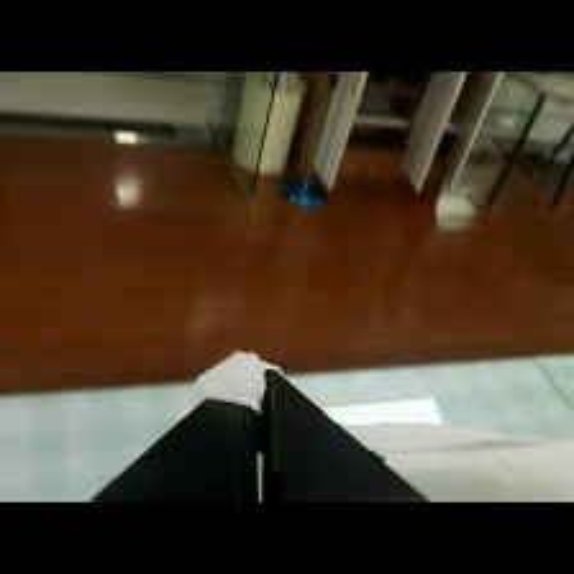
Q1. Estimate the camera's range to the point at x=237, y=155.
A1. 1486 mm.

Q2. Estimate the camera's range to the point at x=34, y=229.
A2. 1108 mm.

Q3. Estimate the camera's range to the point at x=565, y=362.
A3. 1146 mm.

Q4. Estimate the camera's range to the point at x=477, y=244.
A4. 1411 mm.

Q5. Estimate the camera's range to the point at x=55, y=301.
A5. 981 mm.

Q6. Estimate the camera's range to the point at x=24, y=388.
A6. 843 mm.

